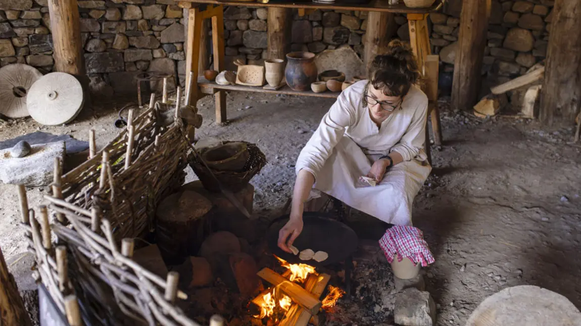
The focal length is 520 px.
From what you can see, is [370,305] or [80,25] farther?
[80,25]

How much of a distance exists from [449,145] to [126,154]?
11.9ft

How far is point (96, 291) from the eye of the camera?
1976 millimetres

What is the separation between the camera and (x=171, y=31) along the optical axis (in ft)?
21.6

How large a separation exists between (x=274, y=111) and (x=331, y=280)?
3.41 metres

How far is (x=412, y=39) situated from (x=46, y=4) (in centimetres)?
430

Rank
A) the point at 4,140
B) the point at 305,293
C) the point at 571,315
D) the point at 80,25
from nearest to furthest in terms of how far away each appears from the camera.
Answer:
the point at 571,315, the point at 305,293, the point at 4,140, the point at 80,25

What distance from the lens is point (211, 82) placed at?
5156mm

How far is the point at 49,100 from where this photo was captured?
5.69 metres

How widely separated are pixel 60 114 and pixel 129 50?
1.38m

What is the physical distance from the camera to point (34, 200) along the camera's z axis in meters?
4.01

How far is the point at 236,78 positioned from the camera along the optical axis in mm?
5121

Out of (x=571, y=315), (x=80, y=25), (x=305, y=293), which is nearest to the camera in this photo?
(x=571, y=315)

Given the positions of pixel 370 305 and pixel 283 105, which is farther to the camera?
pixel 283 105

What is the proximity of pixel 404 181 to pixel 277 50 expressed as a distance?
3.79 meters

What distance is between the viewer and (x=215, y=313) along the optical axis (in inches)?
102

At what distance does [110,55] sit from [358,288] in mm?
4875

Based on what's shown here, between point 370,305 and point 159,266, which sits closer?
point 159,266

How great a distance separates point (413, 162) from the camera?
3328 mm

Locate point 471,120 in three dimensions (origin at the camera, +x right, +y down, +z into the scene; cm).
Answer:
(204, -48, 585)

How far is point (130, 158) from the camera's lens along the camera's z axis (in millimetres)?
2475

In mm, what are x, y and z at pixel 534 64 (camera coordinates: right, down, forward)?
(2852, -1147, 6055)

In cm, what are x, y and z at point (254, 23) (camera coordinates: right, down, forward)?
(-47, -181, 670)
